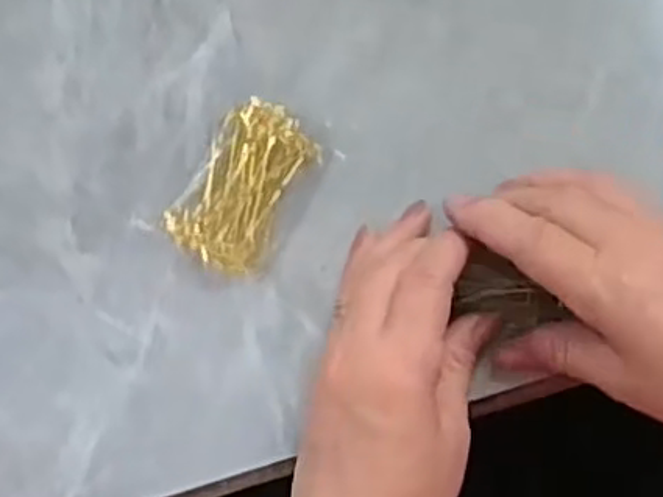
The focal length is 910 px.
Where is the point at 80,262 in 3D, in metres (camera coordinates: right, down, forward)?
(-0.102, 0.007, 0.435)

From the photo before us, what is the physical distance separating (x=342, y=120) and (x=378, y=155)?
0.078ft

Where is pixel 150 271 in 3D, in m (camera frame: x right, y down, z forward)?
(-0.072, 0.011, 0.423)

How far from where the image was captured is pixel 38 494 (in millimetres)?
411

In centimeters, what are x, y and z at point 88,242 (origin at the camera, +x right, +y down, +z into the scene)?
(-9.9, -0.1, 43.7)

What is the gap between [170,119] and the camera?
44.4 cm

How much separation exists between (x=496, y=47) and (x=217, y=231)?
0.481 ft

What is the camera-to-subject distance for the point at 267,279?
41.0 centimetres

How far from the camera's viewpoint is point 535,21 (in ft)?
1.349

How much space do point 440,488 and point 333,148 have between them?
6.43 inches

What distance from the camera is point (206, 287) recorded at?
1.362 ft

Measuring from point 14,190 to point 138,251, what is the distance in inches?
2.73

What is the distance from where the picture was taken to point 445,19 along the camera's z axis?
423mm

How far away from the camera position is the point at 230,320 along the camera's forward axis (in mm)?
410

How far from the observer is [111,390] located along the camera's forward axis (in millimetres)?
415

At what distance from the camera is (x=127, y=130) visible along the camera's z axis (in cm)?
44.8
